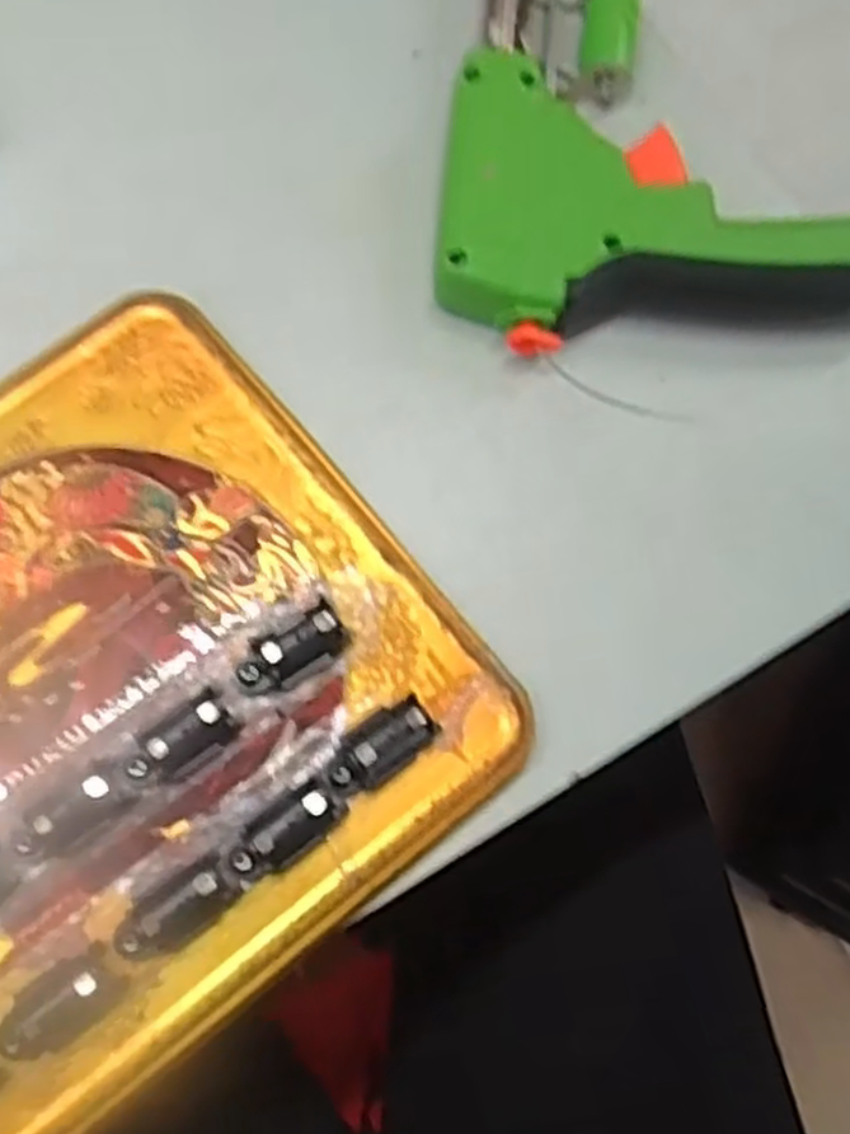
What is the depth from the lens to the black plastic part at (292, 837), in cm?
28.6
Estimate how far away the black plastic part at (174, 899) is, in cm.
27.4
